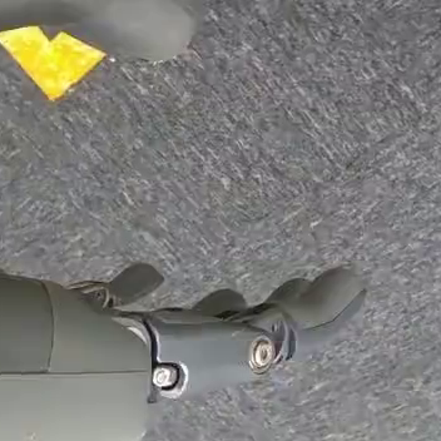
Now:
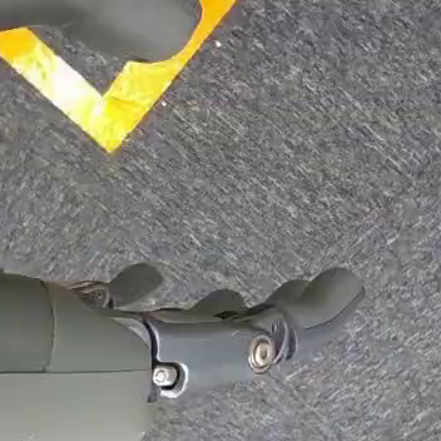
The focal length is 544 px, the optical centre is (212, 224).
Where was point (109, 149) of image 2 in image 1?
[51, 97]
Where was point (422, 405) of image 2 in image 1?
[321, 377]
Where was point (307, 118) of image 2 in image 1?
[251, 96]
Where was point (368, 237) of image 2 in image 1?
[294, 218]
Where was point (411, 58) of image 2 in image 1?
[357, 54]
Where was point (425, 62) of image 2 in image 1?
[368, 60]
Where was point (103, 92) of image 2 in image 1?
[51, 37]
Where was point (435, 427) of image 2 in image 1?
[329, 398]
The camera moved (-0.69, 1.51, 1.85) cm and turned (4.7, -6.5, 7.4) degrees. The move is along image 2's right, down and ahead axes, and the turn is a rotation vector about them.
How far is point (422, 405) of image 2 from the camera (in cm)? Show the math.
Match in image 1: (321, 377)
Lens distortion: small
Corrected for the turn = (321, 377) rotated by (-4.7, 6.5, -7.4) degrees = (414, 412)
Shift in x = 414 − 422 = -8 px, too small to triangulate
Depth ≈ 77.3 cm
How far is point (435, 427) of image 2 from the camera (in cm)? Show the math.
Match in image 1: (329, 398)
Lens distortion: small
Corrected for the turn = (329, 398) rotated by (-4.7, 6.5, -7.4) degrees = (426, 434)
Shift in x = 426 − 435 = -9 px, too small to triangulate
Depth ≈ 78.4 cm
